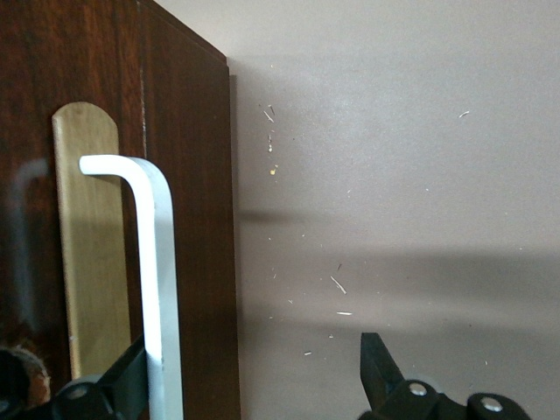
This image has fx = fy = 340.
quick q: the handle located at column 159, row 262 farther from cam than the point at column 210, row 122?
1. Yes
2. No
2.
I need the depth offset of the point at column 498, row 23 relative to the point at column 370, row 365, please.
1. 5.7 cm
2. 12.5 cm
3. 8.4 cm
3.
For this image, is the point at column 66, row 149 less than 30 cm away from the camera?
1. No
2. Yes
2.
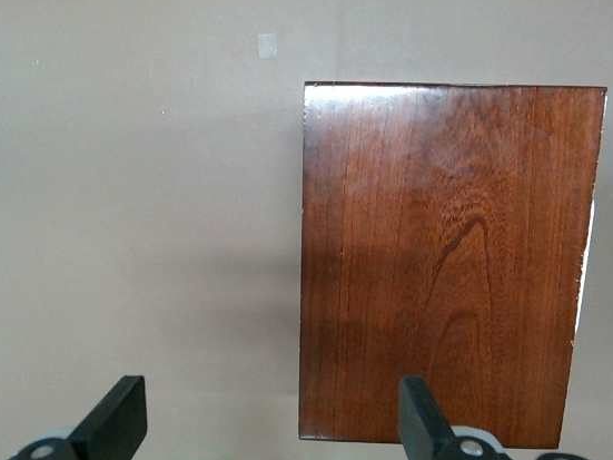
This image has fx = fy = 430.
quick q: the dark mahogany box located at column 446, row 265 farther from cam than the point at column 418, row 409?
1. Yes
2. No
1.
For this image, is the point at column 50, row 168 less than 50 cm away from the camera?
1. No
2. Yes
1.
